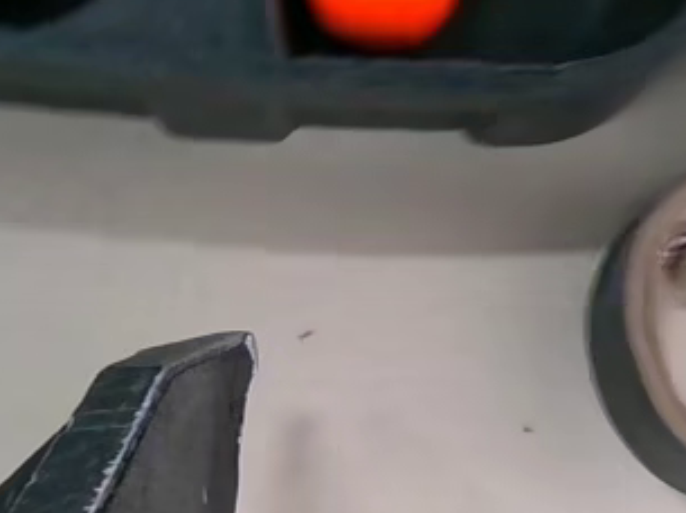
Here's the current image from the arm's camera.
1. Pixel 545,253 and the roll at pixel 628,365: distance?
2.3 cm.
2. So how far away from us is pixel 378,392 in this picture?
12.8 cm.
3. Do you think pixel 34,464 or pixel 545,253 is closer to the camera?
Pixel 34,464.
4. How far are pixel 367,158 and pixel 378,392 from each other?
3.6 cm.
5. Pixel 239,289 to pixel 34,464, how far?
6.2 cm.
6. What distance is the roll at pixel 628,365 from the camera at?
12.3 cm.
